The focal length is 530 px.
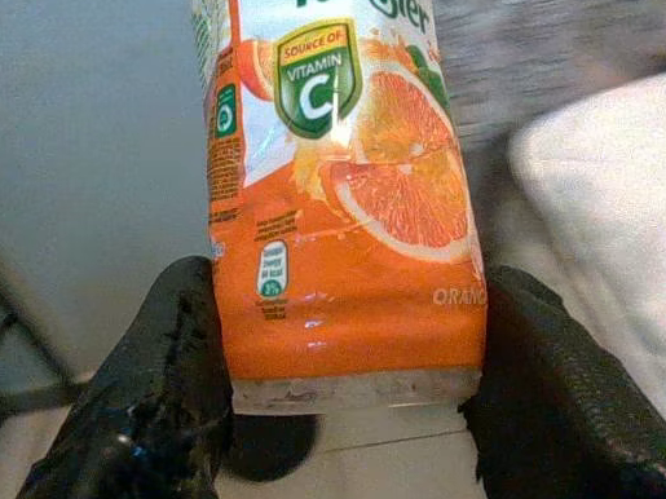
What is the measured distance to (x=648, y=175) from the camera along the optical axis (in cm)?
44.5

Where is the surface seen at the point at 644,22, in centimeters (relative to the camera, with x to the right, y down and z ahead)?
(26.8, -19.6, 46.7)

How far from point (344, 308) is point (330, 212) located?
0.014m

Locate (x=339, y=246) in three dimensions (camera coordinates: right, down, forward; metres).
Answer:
(0.001, 0.000, 0.075)

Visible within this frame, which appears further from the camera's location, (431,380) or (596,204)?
(596,204)

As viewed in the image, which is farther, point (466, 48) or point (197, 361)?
point (466, 48)

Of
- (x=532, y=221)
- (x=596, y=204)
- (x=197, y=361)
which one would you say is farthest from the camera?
(x=532, y=221)

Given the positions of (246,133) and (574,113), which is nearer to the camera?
(246,133)

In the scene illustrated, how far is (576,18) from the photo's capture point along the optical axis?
1.503 ft

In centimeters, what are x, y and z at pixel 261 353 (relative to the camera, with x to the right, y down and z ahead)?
(-1.0, 1.5, 7.6)

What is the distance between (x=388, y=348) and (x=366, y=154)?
0.029m

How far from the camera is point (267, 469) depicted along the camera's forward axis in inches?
34.17

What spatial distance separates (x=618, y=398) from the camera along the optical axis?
64 mm

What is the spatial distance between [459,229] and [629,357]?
0.418 metres

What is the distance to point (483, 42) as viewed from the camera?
18.18 inches

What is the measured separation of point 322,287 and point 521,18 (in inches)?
18.08

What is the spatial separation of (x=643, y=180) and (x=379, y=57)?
434 mm

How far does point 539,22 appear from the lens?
457 millimetres

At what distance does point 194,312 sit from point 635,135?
19.60 inches

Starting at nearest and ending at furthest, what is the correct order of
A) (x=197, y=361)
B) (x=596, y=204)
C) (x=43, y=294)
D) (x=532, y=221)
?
(x=197, y=361)
(x=596, y=204)
(x=532, y=221)
(x=43, y=294)

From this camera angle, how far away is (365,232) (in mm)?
76

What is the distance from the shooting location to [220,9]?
0.094 metres

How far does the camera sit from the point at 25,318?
84.9cm
